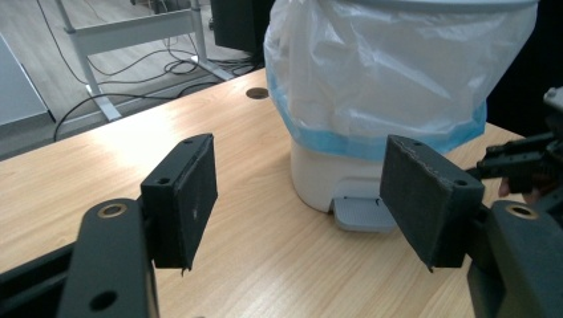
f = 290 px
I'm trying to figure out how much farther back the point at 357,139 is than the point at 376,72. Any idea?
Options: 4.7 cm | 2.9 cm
4.7 cm
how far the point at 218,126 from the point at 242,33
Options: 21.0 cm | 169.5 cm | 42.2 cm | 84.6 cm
169.5 cm
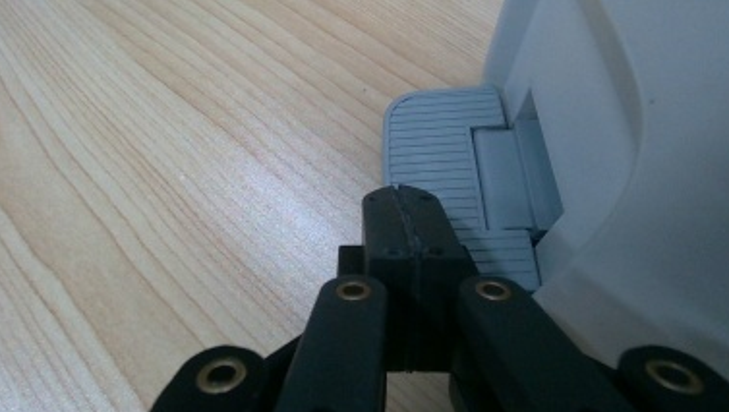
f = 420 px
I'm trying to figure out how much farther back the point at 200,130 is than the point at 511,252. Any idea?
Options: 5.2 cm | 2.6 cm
5.2 cm
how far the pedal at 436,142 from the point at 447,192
1.6 cm.
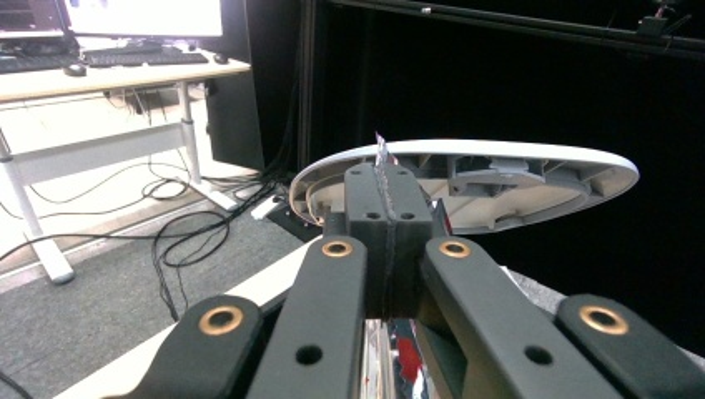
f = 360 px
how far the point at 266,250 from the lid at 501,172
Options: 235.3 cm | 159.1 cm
159.1 cm
